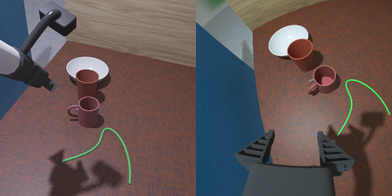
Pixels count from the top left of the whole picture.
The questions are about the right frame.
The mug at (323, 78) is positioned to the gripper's right.
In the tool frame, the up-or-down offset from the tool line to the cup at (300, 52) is 53 millimeters up.
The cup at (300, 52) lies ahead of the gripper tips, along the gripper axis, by 346 millimeters.
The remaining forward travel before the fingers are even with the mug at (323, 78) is 304 millimeters.
